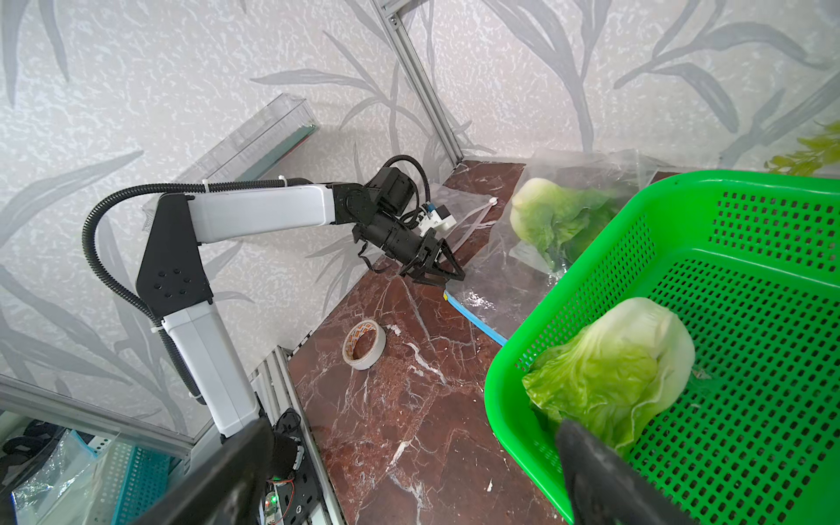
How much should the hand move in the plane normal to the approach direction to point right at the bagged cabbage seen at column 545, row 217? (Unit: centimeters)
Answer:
right 19.9cm; down 5.0cm
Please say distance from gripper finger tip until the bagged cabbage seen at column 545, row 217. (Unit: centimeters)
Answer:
41.7cm
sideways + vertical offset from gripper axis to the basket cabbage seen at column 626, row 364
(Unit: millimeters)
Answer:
right 193mm; down 105mm
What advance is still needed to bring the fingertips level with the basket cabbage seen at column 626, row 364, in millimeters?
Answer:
139mm
